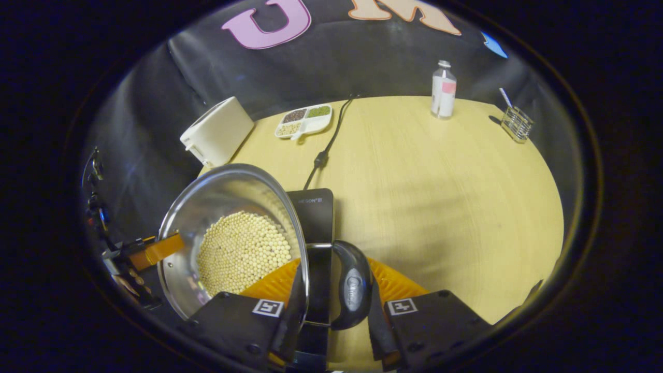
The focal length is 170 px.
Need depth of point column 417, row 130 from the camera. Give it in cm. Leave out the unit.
32.1
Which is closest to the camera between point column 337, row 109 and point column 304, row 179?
point column 304, row 179
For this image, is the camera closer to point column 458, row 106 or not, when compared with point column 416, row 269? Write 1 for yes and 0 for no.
0
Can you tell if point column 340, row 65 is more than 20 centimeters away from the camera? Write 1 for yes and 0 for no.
1
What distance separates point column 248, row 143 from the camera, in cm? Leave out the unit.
42.9
